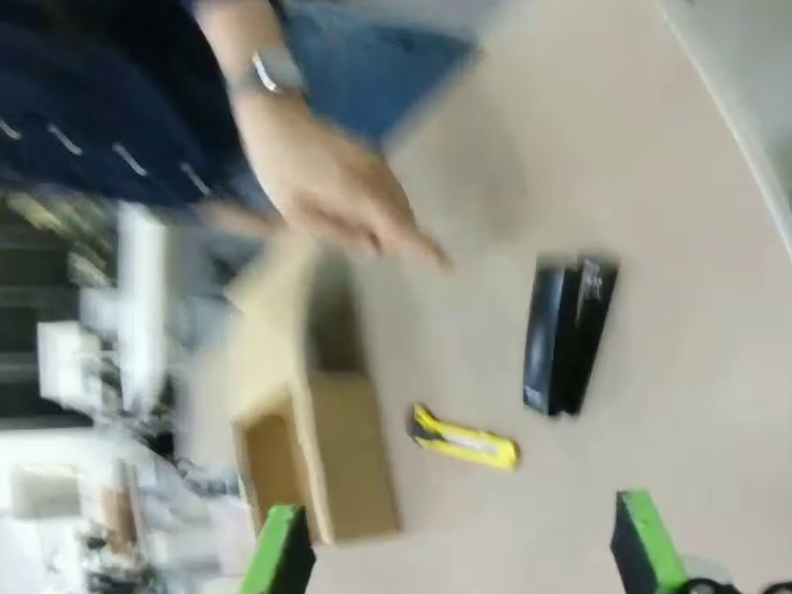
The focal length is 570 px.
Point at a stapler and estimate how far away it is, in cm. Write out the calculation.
Position in the image: (569, 337)
Opposite edges: (527, 327), (599, 339)
Apparent size = √((599 − 527)² + (339 − 327)²) = 73 px
Actual size ≈ 5.2 cm
Depth = focal length × actual size / apparent size = 570 × 5.2 / 73 = 40.6 cm
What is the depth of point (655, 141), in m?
0.353
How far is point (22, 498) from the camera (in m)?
4.547
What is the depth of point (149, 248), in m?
1.832
